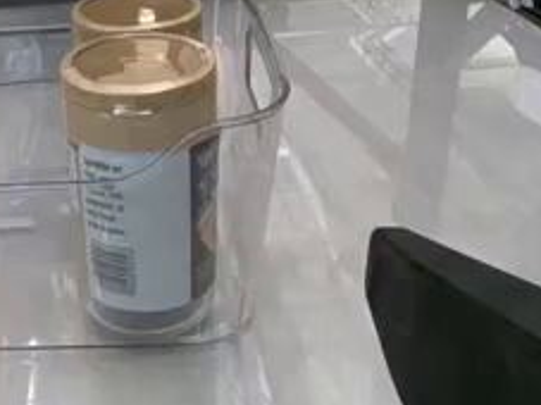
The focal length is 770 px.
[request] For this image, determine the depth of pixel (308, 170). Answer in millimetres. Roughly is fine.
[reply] 438 millimeters
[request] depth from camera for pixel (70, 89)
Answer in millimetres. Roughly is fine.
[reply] 266 millimeters
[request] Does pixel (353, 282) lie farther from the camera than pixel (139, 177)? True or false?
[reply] true
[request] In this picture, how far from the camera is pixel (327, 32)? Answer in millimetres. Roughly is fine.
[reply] 621 millimeters
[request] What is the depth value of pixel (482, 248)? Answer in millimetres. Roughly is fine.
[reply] 386 millimeters
